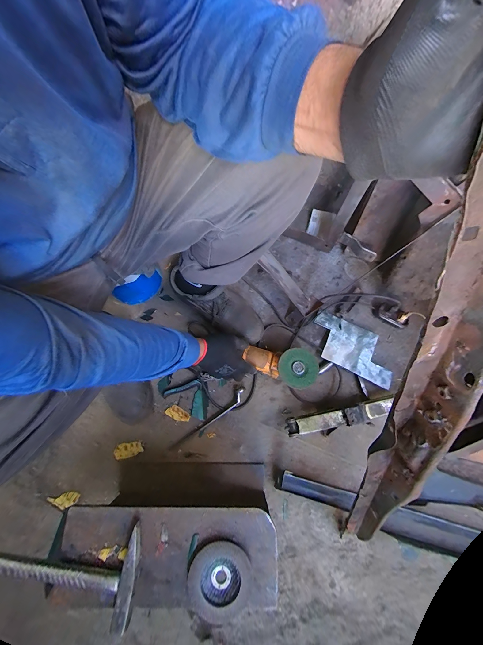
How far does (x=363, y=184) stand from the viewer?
2.003 ft

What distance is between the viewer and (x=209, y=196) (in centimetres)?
33.3

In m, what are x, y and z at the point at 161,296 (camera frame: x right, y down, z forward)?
(-0.247, -0.081, 0.752)

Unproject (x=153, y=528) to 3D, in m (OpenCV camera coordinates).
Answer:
(-0.133, 0.312, 0.368)

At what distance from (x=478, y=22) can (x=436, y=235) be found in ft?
1.756

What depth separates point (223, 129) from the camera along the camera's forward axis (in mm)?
251

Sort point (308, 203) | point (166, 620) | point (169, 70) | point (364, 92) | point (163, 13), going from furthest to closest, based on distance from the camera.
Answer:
point (308, 203) → point (166, 620) → point (169, 70) → point (163, 13) → point (364, 92)

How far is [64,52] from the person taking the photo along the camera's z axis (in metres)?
0.182

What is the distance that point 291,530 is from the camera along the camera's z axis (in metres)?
0.583

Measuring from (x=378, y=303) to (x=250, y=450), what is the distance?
1.840 feet

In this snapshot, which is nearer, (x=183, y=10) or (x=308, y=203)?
(x=183, y=10)

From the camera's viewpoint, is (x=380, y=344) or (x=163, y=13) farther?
(x=380, y=344)

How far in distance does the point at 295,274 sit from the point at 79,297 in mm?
594

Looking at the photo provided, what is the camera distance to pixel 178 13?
0.702ft

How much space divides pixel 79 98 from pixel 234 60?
0.140m

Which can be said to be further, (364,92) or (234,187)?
(234,187)

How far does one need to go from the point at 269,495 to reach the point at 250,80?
734mm

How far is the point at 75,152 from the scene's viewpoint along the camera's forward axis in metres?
0.207

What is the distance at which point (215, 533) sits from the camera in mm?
372

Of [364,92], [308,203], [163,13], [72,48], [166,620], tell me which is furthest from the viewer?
[308,203]

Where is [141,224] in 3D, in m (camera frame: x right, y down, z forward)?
(-0.152, -0.148, 0.369)

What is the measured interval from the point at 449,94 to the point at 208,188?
25.2 cm

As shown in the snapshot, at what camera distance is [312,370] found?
0.587 metres
